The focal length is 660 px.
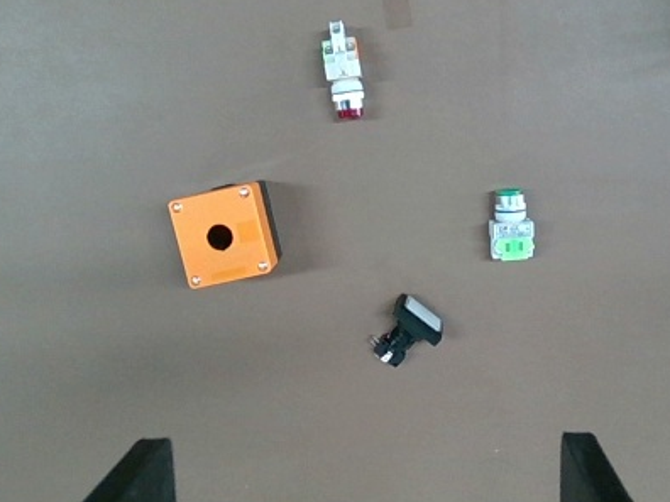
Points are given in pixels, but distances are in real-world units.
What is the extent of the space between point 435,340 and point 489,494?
18.1cm

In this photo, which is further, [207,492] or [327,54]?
[207,492]

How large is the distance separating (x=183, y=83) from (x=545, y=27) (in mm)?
334

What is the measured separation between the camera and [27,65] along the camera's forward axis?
2.006ft

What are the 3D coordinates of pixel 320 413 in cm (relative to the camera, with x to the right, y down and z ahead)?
(-1.2, 15.6, 65.3)

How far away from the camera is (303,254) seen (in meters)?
0.625

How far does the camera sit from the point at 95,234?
2.086 ft

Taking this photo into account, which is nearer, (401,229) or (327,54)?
(327,54)

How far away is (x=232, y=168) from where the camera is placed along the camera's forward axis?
2.018 ft

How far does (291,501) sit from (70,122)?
418 millimetres

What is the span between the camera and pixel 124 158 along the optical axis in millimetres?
621

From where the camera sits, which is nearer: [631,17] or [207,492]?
[631,17]

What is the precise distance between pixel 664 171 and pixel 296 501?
18.89 inches

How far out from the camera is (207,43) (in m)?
0.596

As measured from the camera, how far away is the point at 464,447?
649 mm

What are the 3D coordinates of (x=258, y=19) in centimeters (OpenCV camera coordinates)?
(-6.9, -20.9, 58.9)

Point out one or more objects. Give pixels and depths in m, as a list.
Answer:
- switches (513, 237): 0.582 m

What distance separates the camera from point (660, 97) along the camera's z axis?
573mm
